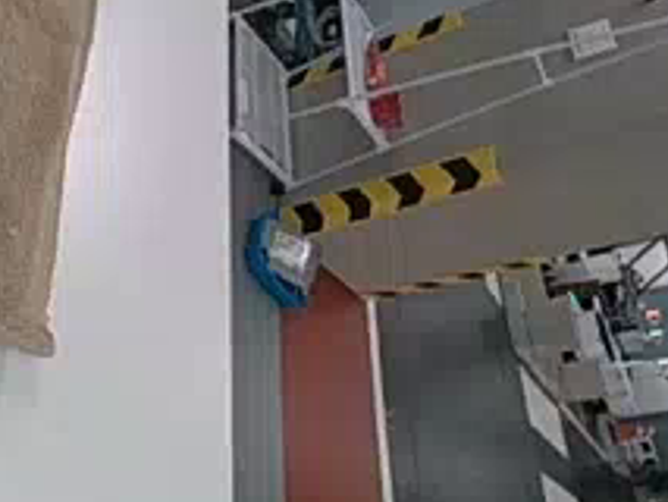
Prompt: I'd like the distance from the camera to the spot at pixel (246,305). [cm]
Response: Looks like 226.3 cm.

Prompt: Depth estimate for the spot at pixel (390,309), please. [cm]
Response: Depth: 364.6 cm.

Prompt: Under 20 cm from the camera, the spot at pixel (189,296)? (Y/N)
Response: N

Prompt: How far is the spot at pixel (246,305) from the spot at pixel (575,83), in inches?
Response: Roughly 49.6 in in a straight line.

